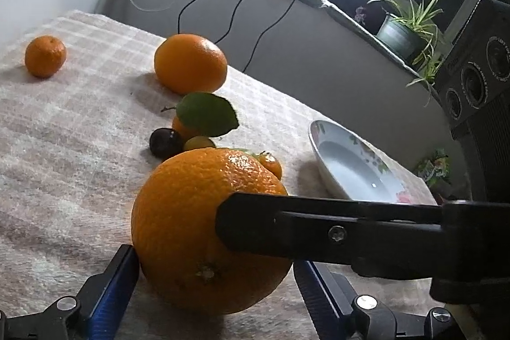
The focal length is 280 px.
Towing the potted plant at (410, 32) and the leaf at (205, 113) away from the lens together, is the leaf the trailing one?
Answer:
yes
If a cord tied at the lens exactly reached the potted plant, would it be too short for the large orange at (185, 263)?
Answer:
no
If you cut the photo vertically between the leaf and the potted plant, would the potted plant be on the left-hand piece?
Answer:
no
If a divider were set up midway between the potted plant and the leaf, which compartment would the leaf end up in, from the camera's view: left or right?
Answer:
left
